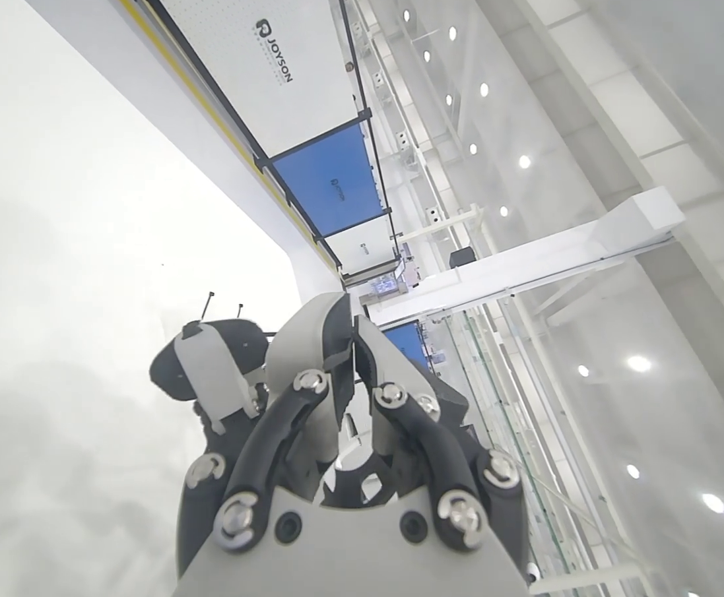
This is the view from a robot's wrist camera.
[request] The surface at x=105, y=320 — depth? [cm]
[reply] Approximately 24.5 centimetres.
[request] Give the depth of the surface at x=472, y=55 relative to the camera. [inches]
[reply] I'd say 162.8 inches.
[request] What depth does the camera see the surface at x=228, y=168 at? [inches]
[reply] The depth is 72.3 inches.
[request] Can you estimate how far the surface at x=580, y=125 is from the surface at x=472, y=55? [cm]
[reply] Somewhere around 197.4 centimetres.
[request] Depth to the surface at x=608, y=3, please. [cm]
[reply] It's roughly 262.4 centimetres from the lens.
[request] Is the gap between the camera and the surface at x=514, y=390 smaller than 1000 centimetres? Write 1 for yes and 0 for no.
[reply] 1
